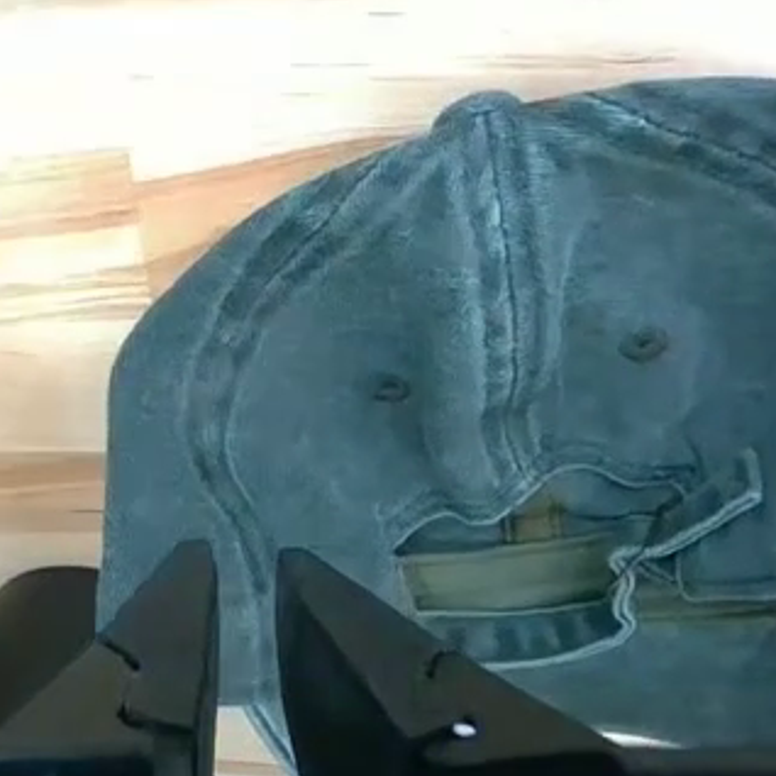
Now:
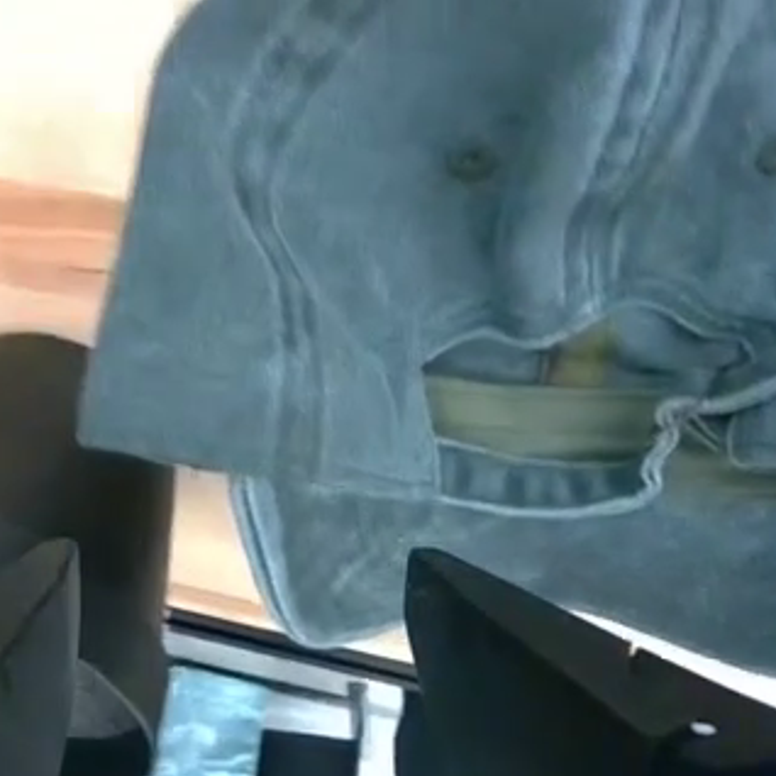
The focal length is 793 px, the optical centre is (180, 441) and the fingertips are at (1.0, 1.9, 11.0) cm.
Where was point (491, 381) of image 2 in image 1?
[462, 549]
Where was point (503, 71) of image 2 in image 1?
[394, 323]
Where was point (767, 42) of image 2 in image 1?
[592, 274]
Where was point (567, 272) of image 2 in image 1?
[495, 462]
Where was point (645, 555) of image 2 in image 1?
[651, 674]
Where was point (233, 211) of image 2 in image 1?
[194, 482]
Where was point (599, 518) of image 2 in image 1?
[590, 656]
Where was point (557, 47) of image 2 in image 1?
[426, 313]
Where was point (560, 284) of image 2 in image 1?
[491, 473]
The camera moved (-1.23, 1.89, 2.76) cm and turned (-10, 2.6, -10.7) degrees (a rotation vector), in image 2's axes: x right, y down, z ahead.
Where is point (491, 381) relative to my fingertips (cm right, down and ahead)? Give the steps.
In image 1: (462, 549)
Lens distortion: small
Corrected for the turn = (462, 549) rotated by (10, -2.6, 10.7) degrees = (407, 456)
Parallax in x = 407 - 491 = -84 px
Pixels from centre = 407 - 180 = 227 px
Depth = (focal length * move right - pixels from centre * move ahead) / parallax = (793 * (-1.23) - 227 * 2.76) / (-84) = (-975.39 - 626.52) / (-84) = -1601.91 / (-84) = 19.1 cm
Right of the camera = (x - centre x) * depth / focal length = (491 - 180) * 19.1 / 793 = 7.5 cm
Down from the camera = (y - centre y) * depth / focal length = (381 - 441) * 19.1 / 793 = -1.4 cm
From the fingertips = (right, down, depth) - fingertips = (7.5, -1.4, 19.1) - (1.0, 1.9, 11.0) = (6.5, -3.3, 8.1) cm
Between the fingers? no
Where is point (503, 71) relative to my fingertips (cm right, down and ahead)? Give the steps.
In image 1: (394, 323)
Lens distortion: small
Corrected for the turn = (394, 323) rotated by (10, -2.6, 10.7) degrees = (395, 220)
Parallax in y = 220 - 71 = 149 px
Pixels from centre = 220 - 441 = -221 px
Depth = (focal length * move down - pixels from centre * move ahead) / parallax = (793 * 1.89 - (-221) * 2.76) / 149 = (1498.77 - (-609.96)) / 149 = 2108.73 / 149 = 14.2 cm
Right of the camera = (x - centre x) * depth / focal length = (503 - 180) * 14.2 / 793 = 5.8 cm
Down from the camera = (y - centre y) * depth / focal length = (71 - 441) * 14.2 / 793 = -6.6 cm
From the fingertips = (right, down, depth) - fingertips = (5.8, -6.6, 14.2) - (1.0, 1.9, 11.0) = (4.8, -8.5, 3.2) cm
Between the fingers? no
